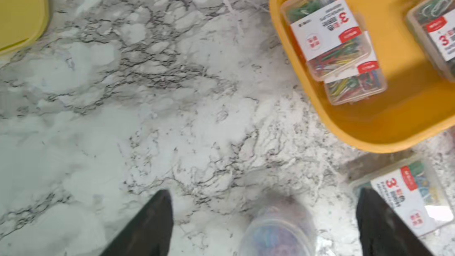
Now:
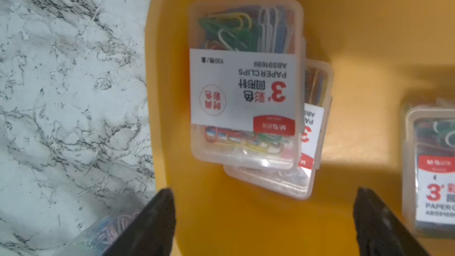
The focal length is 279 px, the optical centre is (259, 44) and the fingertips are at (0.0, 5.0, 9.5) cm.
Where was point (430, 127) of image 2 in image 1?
[421, 14]
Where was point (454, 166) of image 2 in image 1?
[443, 21]
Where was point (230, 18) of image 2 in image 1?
[303, 5]
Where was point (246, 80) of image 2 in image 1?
[325, 21]
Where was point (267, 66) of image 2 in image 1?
[332, 9]
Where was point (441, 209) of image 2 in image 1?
[453, 46]
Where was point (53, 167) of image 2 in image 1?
[198, 211]
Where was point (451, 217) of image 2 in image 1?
out of view
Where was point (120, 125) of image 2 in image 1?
[243, 138]
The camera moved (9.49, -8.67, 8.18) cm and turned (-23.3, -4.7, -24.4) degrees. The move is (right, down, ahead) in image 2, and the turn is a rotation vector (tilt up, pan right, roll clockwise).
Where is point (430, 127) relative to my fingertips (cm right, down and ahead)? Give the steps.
Match in image 1: (421, 14)
Lens distortion: small
With the camera's turn undone = (421, 14) rotated by (23.3, 4.7, 24.4) degrees = (491, -24)
Shift in y = -24 - 127 = -151 px
Pixels from centre = -24 - 44 = -68 px
Depth = (focal length · move down - pixels from centre · move ahead) / shift = (279 · (-8.67) - (-68) · 8.18) / (-151) = (-2418.93 - (-556.24)) / (-151) = -1862.69 / (-151) = 12.3 cm
Right of the camera ≈ 7.5 cm
Down from the camera ≈ 3.4 cm
From the fingertips = (right, down, depth) - fingertips = (7.5, 3.4, 12.3) - (0.0, 5.0, 9.5) = (7.5, -1.6, 2.8) cm
Between the fingers? no
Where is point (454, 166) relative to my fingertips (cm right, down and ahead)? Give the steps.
Match in image 1: (443, 21)
Lens distortion: small
With the camera's turn undone = (443, 21) rotated by (23.3, 4.7, 24.4) degrees = (508, -6)
Shift in y = -6 - 166 = -172 px
Pixels from centre = -6 - 44 = -50 px
Depth = (focal length · move down - pixels from centre · move ahead) / shift = (279 · (-8.67) - (-50) · 8.18) / (-172) = (-2418.93 - (-409)) / (-172) = -2009.93 / (-172) = 11.7 cm
Right of the camera ≈ 8.1 cm
Down from the camera ≈ 4.8 cm
From the fingertips = (right, down, depth) - fingertips = (8.1, 4.8, 11.7) - (0.0, 5.0, 9.5) = (8.1, -0.2, 2.2) cm
Between the fingers? no
